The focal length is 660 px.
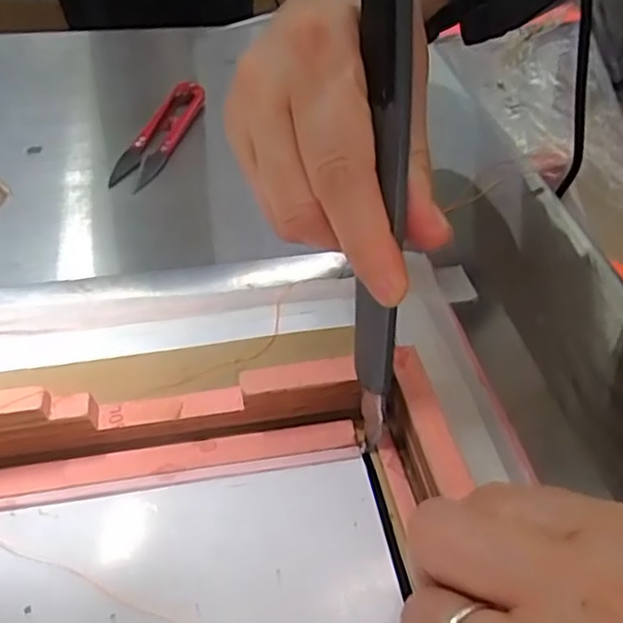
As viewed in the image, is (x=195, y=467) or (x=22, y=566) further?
(x=195, y=467)

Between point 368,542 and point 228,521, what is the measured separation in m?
0.047

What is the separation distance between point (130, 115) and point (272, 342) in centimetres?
24.6

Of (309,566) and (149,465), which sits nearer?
(309,566)

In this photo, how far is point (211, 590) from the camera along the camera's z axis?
0.659ft

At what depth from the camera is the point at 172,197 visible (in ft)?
1.246

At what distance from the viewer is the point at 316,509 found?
0.730ft

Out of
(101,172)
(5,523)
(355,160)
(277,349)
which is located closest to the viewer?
(355,160)

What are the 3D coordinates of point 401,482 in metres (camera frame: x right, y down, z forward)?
(0.031, 0.059, 0.227)

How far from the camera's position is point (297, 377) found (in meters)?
0.238

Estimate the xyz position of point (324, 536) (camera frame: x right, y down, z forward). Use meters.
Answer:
(0.004, 0.075, 0.216)

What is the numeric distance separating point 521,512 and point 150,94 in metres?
0.406

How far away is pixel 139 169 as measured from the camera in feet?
1.280

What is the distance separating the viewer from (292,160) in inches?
8.02

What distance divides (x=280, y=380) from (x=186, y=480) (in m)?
0.049

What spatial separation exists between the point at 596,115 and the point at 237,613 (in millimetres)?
821

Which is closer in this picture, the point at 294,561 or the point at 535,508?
the point at 535,508

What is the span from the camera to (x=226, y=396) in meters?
0.243

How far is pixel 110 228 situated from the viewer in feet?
1.148

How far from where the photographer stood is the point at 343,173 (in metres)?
0.192

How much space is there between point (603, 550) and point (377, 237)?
10.3 centimetres

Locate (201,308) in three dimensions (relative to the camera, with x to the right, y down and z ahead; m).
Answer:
(-0.050, -0.001, 0.298)

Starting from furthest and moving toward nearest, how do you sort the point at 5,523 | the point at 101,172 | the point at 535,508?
the point at 101,172 → the point at 5,523 → the point at 535,508
